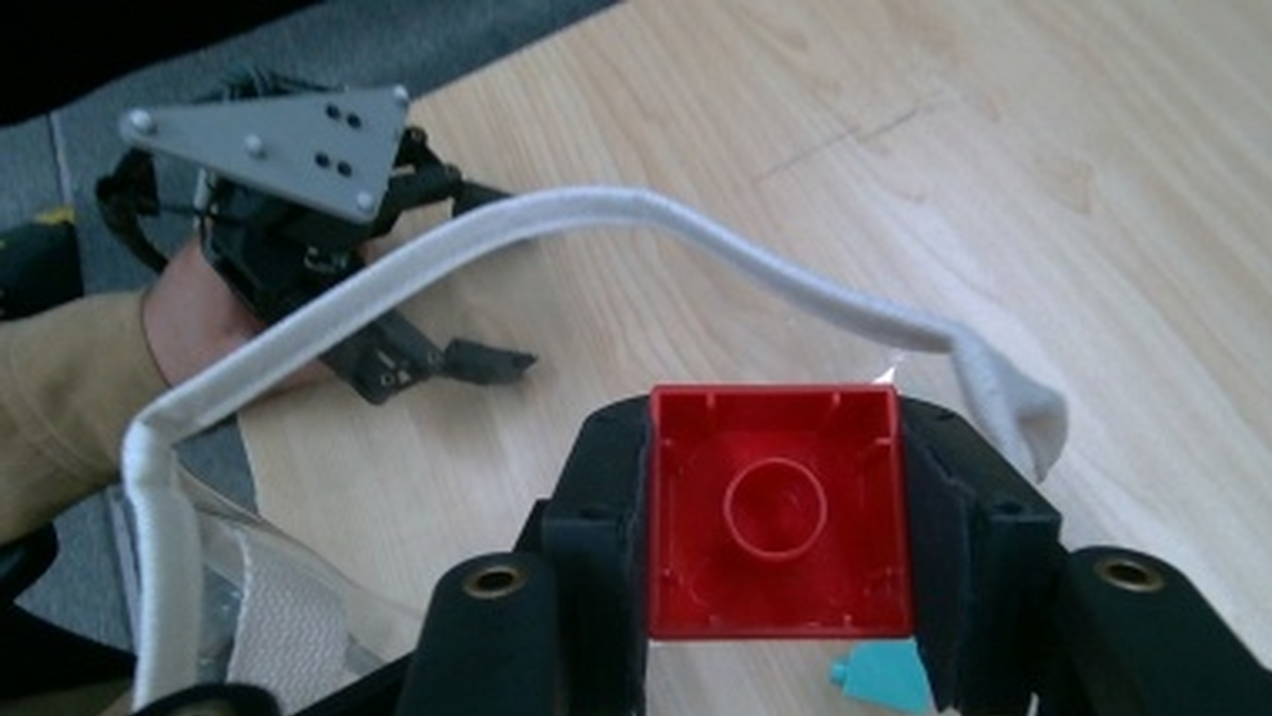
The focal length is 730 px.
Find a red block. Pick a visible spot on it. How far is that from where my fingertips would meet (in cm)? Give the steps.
Where the fingertips would meet: pixel (765, 444), depth ≈ 11.2 cm
Red block: pixel (778, 510), depth ≈ 9.7 cm
Forward = object depth − fingertip depth = 9.7 − 11.2 = -1.5 cm
Right of the fingertips ≈ 0.0 cm
Down from the fingertips ≈ 0.8 cm
Straight-line distance = √(forward² + right² + down²) = √((-1.5)² + 0.0² + 0.8²) = 1.7 cm
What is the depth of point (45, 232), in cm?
125.0
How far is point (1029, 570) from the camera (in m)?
0.074
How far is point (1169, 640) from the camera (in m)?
0.061
